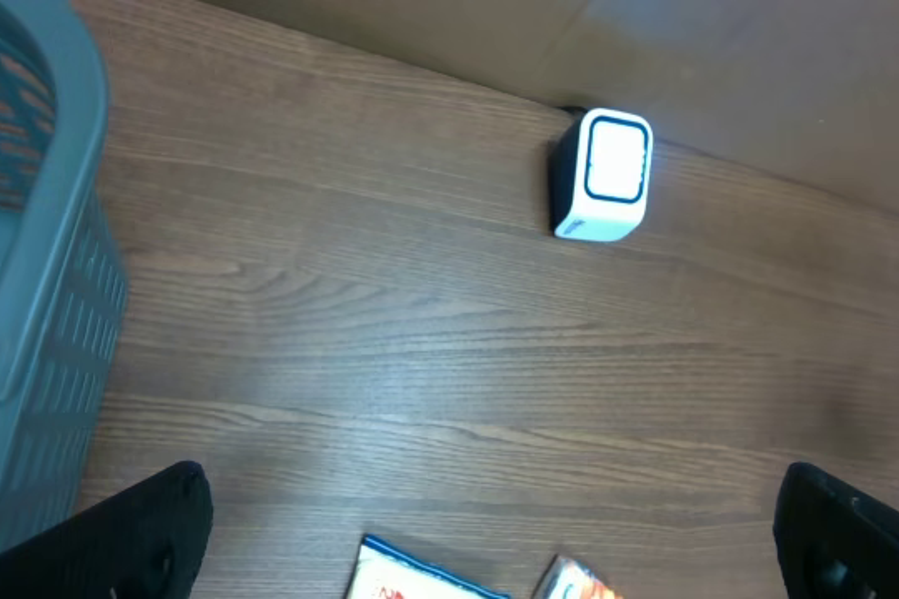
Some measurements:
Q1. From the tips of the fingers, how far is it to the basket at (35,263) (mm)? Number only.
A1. 204

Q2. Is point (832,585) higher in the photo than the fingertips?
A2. no

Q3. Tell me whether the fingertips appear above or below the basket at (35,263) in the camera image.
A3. below

